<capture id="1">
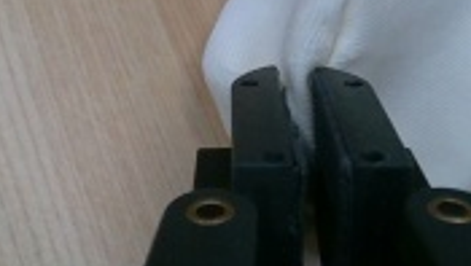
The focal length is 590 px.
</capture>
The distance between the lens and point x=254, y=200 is 76 millimeters.
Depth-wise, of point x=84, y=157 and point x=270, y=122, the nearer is point x=270, y=122.
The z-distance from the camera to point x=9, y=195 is 117 millimeters.
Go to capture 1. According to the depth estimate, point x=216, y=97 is 106 millimeters from the camera.
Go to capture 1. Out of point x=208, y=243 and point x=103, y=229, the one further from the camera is point x=103, y=229.
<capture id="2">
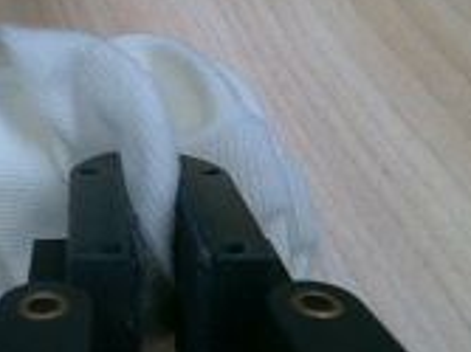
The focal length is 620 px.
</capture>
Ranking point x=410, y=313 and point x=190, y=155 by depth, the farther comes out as point x=410, y=313.
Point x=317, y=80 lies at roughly 151 millimeters from the camera.
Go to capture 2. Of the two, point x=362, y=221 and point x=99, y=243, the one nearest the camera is point x=99, y=243.
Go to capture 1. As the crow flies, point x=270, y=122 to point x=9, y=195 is 62 millimeters.
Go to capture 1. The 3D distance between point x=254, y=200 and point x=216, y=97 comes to 35 millimeters.
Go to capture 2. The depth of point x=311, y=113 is 148 millimeters.
